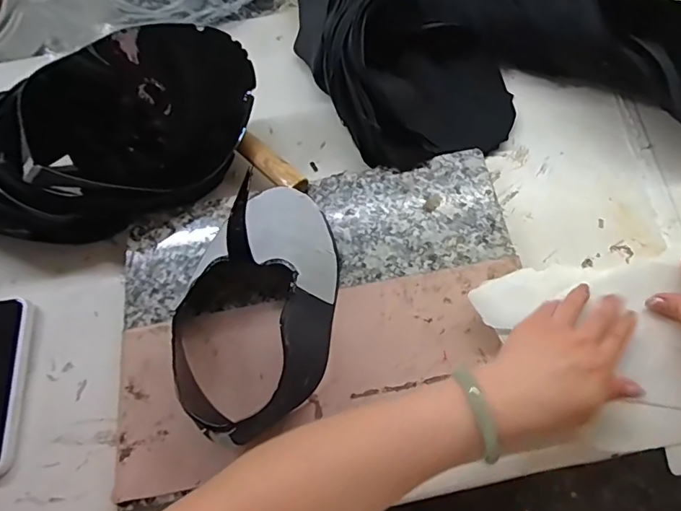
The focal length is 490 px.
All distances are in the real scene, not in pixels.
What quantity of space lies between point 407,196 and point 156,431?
0.31 m

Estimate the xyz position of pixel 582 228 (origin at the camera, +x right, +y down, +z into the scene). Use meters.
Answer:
(0.252, -0.028, 0.478)

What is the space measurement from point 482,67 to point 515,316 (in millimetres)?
326

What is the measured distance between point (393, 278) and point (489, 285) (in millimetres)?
93

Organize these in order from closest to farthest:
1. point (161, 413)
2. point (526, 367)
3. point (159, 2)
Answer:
1. point (526, 367)
2. point (161, 413)
3. point (159, 2)

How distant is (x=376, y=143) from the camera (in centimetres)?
50.7

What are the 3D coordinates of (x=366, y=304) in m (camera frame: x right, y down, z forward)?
(0.026, 0.045, 0.453)

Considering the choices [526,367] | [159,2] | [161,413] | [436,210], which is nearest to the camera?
[526,367]

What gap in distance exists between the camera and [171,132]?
544 mm

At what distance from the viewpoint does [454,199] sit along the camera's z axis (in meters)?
0.49

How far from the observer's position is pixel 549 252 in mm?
475

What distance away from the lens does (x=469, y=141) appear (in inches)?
20.70

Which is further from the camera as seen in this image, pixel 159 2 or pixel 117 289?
pixel 159 2

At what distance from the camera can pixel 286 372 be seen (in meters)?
0.38

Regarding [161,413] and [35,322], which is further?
[35,322]

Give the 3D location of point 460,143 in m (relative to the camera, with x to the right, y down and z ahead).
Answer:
(0.134, -0.124, 0.524)

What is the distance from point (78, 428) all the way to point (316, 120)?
39.8 cm

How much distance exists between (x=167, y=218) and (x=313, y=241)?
6.50 inches

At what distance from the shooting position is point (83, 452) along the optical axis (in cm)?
47.0

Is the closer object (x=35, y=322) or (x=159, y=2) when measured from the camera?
(x=35, y=322)

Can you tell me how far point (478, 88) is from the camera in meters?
0.55

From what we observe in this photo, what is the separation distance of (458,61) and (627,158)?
0.23 m

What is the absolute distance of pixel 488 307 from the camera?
40.6 cm
